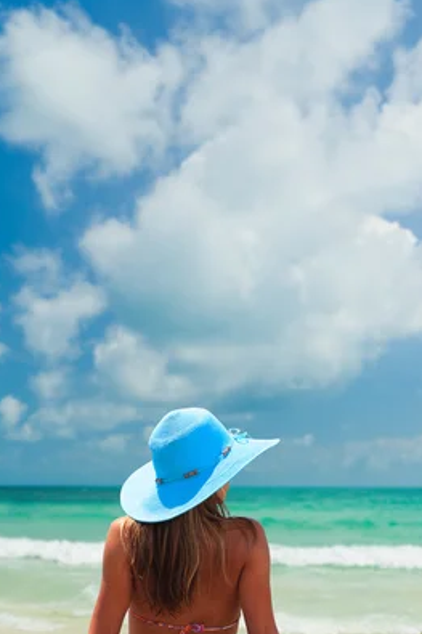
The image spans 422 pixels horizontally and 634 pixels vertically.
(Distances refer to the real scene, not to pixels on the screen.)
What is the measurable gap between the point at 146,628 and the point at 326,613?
6006mm

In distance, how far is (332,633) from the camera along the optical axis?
721cm

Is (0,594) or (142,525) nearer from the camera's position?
(142,525)

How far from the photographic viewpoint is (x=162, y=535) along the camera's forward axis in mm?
2760

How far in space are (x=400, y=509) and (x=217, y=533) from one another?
124 feet

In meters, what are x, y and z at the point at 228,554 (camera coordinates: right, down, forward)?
(0.06, 0.86, 2.81)

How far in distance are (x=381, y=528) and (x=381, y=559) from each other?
34.0 ft

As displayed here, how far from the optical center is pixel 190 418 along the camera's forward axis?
284cm

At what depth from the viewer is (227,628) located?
298 centimetres

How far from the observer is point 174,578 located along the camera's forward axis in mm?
2766

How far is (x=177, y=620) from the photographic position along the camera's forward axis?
2.91 m

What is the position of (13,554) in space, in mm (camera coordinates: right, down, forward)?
(-4375, 5303, 17511)

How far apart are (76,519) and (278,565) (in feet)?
66.4

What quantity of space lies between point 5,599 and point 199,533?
723cm

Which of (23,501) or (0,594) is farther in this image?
(23,501)

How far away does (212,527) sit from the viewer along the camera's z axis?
9.18ft

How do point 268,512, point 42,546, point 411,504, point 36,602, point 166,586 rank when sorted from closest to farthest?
point 166,586 → point 36,602 → point 42,546 → point 268,512 → point 411,504

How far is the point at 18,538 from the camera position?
24.9m

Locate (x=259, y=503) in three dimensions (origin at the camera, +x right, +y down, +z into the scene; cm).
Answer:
(260, 1007, 4181)

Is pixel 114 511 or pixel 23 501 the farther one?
pixel 23 501

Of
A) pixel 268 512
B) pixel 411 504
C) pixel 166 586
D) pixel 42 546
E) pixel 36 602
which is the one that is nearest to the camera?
pixel 166 586

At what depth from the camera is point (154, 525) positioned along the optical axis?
9.11ft

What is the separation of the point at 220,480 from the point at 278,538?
2101cm
